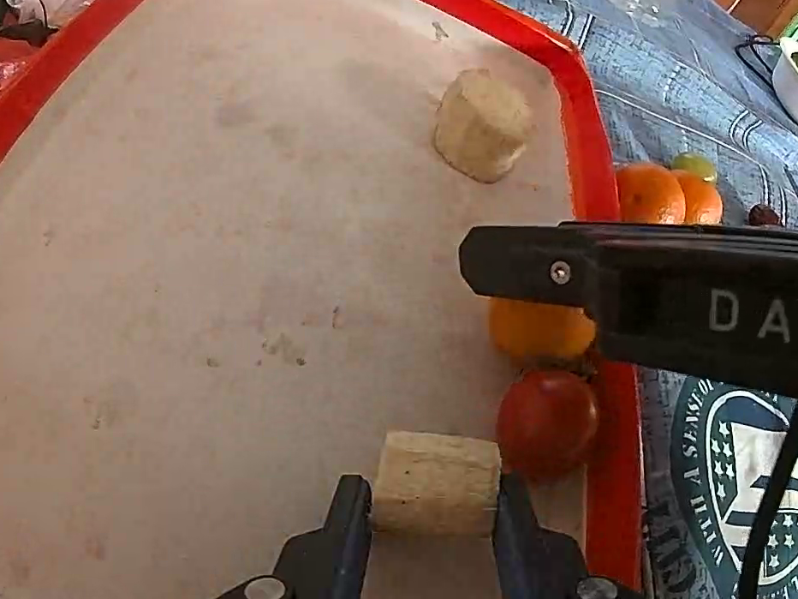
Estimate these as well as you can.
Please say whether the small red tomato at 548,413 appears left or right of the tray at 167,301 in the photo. right
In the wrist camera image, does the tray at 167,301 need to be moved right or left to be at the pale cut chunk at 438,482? right
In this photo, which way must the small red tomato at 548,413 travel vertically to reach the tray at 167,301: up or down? up
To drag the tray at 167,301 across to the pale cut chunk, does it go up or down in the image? down
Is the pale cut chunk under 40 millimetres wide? Yes.
